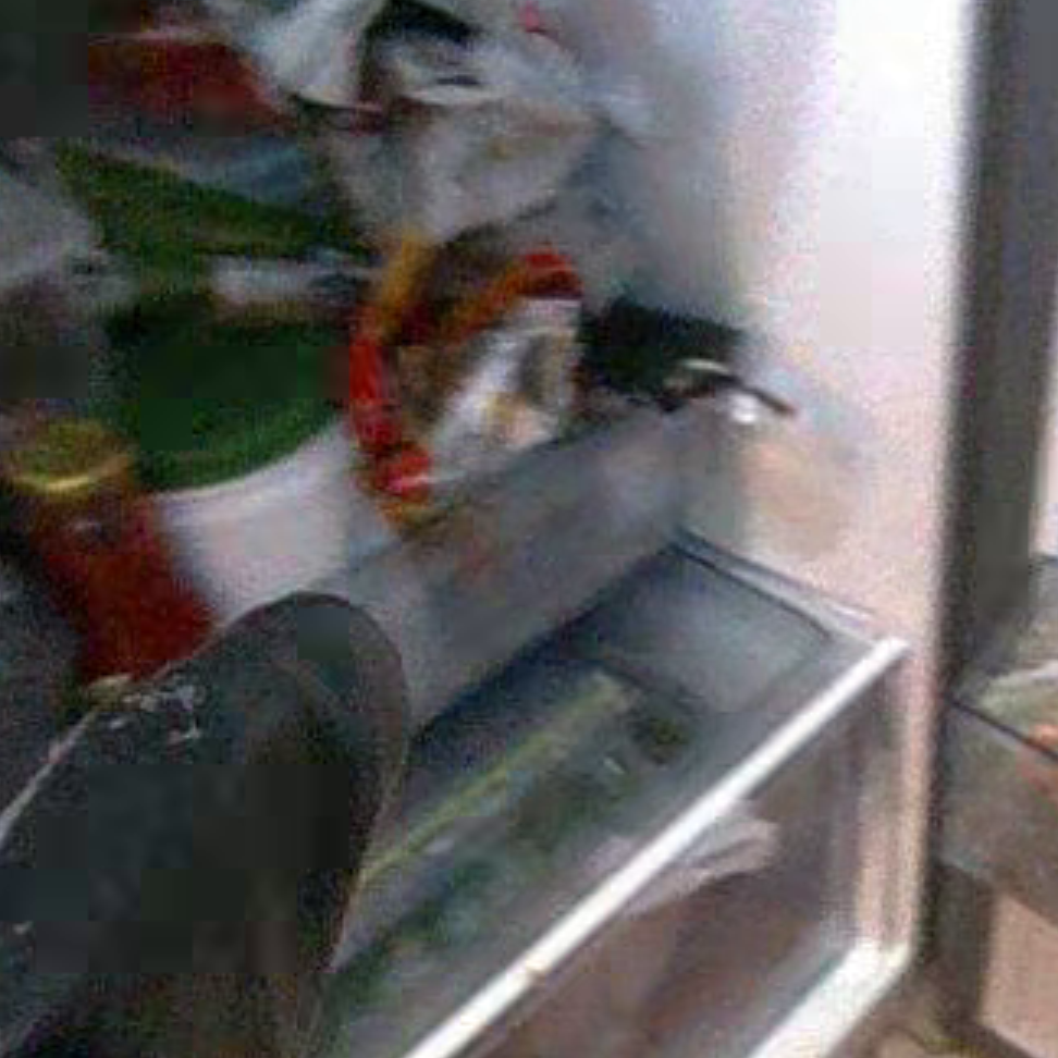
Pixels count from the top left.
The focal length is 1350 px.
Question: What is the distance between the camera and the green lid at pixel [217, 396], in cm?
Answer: 48.9cm.

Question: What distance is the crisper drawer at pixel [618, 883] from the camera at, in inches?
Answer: 21.9in.

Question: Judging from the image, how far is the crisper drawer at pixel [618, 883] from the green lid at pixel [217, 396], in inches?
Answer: 9.7in.

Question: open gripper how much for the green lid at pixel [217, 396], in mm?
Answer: 74mm.

